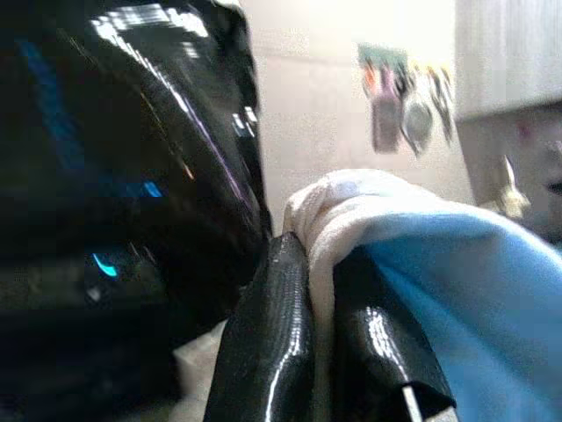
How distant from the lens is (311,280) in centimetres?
6.7

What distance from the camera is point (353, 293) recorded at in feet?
0.21

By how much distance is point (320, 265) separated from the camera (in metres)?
0.07

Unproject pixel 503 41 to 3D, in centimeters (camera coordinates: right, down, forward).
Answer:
(62.8, -48.8, 100.1)

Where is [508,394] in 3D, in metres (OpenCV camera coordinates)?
(0.048, 0.038, 0.075)

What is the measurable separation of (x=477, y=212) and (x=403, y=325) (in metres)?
0.03

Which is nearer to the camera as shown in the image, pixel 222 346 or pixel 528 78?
pixel 222 346

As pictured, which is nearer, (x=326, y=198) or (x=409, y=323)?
(x=409, y=323)

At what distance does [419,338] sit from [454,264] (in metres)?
0.02

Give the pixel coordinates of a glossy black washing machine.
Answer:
(114, 176)

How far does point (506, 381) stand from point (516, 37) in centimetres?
120.6

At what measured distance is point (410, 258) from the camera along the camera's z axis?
7.7 centimetres

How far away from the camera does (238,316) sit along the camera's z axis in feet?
0.20

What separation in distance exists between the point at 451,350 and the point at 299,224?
0.143 feet

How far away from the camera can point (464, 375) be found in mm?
77

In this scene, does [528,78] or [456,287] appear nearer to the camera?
[456,287]

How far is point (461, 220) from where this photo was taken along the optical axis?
0.07m

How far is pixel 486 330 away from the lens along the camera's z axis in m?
0.08
